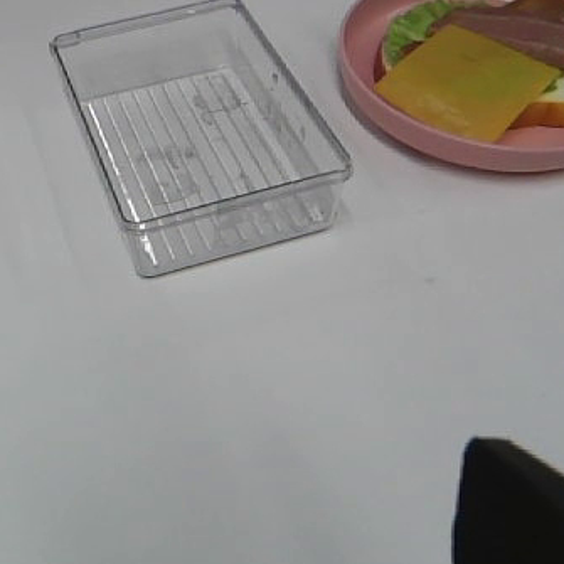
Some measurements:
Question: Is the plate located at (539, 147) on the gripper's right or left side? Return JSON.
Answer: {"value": "right"}

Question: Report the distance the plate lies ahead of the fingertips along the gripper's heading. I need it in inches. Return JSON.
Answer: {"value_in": 15.2}

